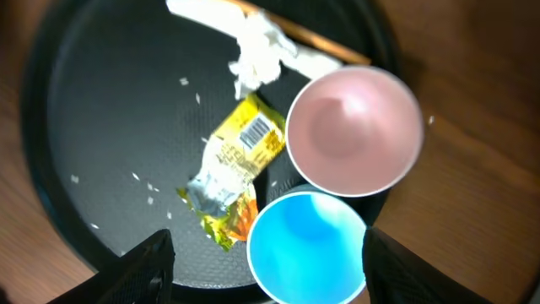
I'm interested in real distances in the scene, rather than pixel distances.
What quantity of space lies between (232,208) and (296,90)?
117mm

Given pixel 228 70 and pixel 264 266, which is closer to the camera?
pixel 264 266

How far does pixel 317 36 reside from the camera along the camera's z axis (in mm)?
231

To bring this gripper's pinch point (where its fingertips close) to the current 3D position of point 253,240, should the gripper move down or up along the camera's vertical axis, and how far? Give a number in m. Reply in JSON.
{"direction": "down", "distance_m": 0.023}

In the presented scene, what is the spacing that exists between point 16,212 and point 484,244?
1.551 ft

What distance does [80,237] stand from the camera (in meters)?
0.28

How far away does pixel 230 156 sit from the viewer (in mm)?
229

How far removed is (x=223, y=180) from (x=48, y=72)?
0.22m

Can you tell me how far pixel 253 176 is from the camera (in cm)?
22.9

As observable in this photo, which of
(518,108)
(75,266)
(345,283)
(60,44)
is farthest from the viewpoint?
(75,266)

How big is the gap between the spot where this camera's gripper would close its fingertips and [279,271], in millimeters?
110

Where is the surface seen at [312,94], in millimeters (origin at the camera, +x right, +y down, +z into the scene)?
(27, -34, 166)

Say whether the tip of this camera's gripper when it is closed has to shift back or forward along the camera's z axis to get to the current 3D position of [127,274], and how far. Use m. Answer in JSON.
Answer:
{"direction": "back", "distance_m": 0.031}

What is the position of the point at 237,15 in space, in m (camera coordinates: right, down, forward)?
(-0.026, -0.118, 0.239)

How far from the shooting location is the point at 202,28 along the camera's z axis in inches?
9.98

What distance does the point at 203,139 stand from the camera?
262 millimetres

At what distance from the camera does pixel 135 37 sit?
0.27 m

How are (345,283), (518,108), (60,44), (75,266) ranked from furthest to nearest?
(75,266) > (60,44) > (518,108) > (345,283)

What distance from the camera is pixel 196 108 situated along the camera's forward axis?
0.26m

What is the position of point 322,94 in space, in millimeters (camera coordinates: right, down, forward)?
(36, -36, 177)

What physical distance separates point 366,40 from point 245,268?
0.761ft

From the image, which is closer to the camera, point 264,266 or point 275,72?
point 264,266

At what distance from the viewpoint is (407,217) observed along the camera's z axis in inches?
9.46

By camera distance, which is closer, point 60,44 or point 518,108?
point 518,108

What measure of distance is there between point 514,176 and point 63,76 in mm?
430

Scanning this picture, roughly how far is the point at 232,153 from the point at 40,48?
22.3 centimetres

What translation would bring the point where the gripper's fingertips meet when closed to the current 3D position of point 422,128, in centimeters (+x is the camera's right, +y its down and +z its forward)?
(8.6, -4.7, 5.6)
